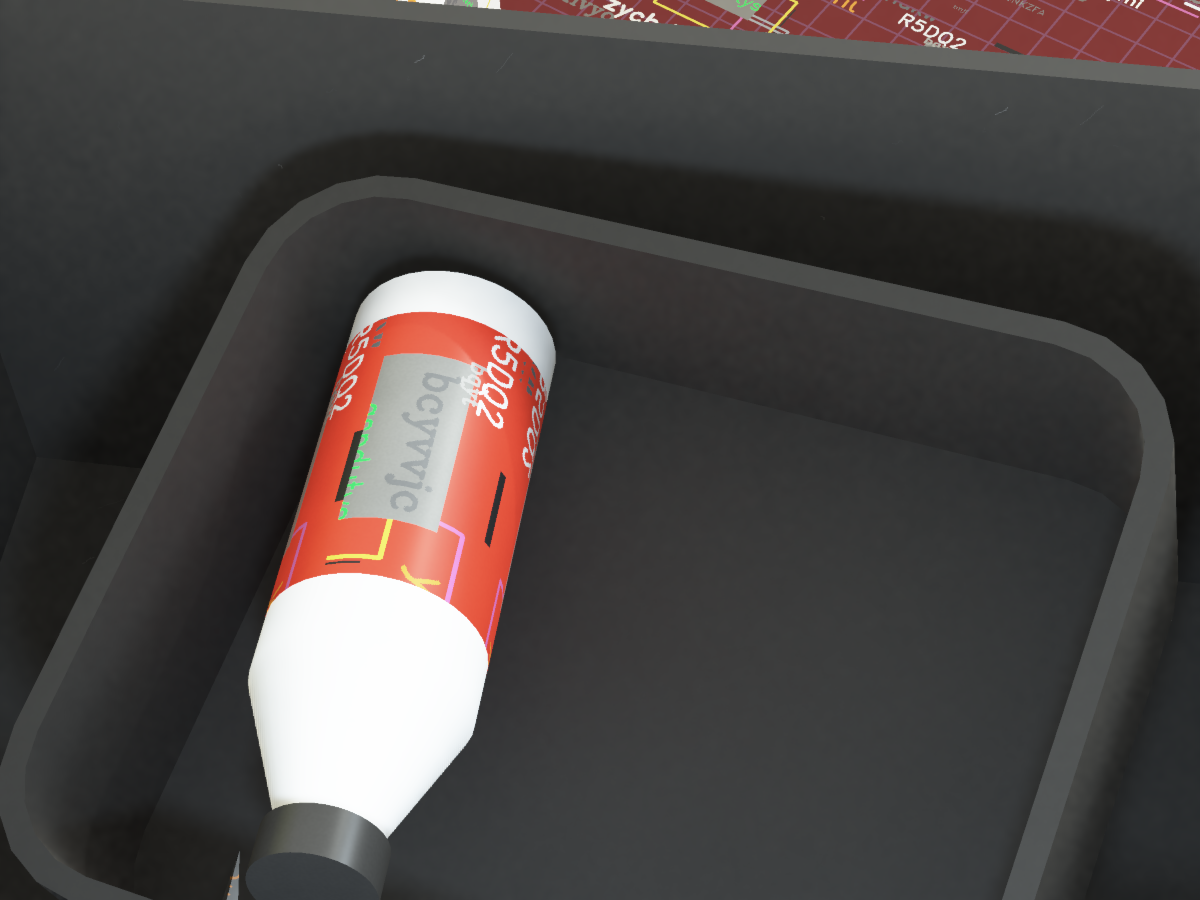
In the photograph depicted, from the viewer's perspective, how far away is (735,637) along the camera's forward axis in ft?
2.113

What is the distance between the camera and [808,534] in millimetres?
653

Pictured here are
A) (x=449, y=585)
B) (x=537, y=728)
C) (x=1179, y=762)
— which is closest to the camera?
(x=449, y=585)

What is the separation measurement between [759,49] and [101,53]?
0.178 metres

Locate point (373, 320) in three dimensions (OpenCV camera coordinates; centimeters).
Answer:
(-5.8, -3.3, 64.9)

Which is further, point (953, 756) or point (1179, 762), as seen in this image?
point (1179, 762)

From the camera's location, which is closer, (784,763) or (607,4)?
(784,763)

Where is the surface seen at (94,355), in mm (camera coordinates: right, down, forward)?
(-158, -29, 795)

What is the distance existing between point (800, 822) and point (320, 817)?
127mm

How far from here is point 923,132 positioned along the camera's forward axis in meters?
0.660

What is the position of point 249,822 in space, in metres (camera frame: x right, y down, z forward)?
(-0.089, 0.095, 0.648)

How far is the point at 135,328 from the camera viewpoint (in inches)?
30.71

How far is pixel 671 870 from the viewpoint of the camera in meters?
0.619

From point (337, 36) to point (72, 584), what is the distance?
0.776ft

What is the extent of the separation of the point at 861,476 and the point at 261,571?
16.1 centimetres

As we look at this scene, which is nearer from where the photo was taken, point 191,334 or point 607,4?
point 191,334

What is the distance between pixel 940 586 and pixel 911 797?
56mm

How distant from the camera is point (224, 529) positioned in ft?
2.149

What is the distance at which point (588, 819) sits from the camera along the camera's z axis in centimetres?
62.9

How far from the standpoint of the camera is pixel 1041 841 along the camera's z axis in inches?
20.92

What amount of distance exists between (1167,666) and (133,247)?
0.339 metres

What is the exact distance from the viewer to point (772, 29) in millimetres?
2250

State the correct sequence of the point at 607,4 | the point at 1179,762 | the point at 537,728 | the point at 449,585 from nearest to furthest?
the point at 449,585 → the point at 537,728 → the point at 1179,762 → the point at 607,4
